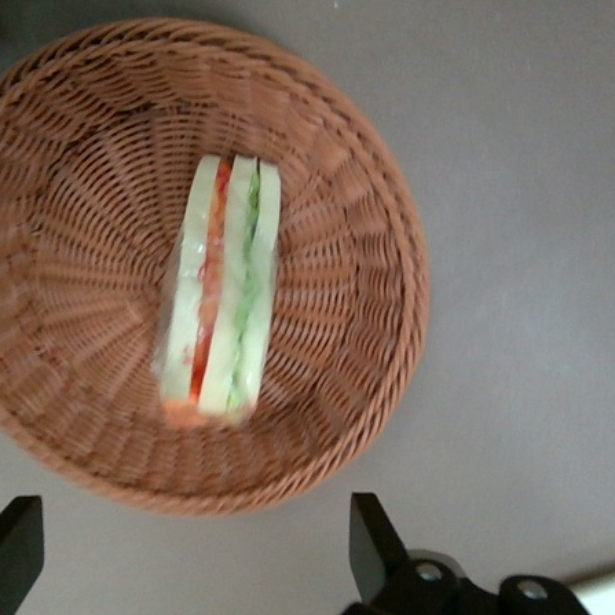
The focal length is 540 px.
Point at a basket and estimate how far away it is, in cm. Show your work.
Pixel: (8, 285)
Edge pixels: (92, 29), (265, 505)
Size in pixels = √((265 − 92)² + (505 − 29)²) = 506 px
Physical size ≈ 27.2 cm
Distance from the camera = focal length × physical size ÷ size in pixels = 540 × 27.2 ÷ 506 = 29.0 cm
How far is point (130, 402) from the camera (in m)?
0.339
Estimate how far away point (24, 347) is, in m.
0.318
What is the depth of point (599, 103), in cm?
27.5
